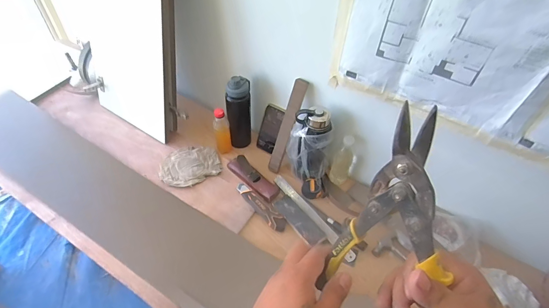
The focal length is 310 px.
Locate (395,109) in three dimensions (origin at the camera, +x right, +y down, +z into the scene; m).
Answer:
(0.301, -0.111, 0.765)

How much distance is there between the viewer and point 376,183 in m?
0.30

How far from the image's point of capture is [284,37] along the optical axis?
0.87 metres

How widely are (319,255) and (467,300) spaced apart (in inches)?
5.46

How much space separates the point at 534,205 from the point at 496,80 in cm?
36.1

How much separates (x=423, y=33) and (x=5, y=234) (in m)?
1.92

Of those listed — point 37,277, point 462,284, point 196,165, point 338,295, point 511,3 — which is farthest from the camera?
point 37,277

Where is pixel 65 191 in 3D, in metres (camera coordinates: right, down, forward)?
(-0.621, 0.110, 0.927)

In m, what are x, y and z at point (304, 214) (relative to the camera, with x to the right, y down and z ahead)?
(0.086, 0.174, 0.897)

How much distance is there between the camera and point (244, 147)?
1.10 m

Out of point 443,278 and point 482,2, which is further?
point 482,2

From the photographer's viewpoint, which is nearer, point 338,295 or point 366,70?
point 338,295

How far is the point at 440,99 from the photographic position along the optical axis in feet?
2.21

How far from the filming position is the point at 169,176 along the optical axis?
967mm

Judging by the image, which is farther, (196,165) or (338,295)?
(196,165)

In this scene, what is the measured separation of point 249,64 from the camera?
0.97m

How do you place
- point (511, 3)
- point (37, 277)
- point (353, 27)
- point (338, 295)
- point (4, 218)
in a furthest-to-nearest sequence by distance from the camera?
1. point (4, 218)
2. point (37, 277)
3. point (353, 27)
4. point (511, 3)
5. point (338, 295)

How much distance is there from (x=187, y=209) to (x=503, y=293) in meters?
0.86

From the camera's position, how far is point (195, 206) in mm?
916

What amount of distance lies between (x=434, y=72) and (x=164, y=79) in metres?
0.72

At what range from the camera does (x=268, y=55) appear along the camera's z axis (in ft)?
3.03

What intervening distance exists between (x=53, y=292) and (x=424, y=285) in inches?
62.35

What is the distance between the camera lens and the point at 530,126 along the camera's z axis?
58.7 cm
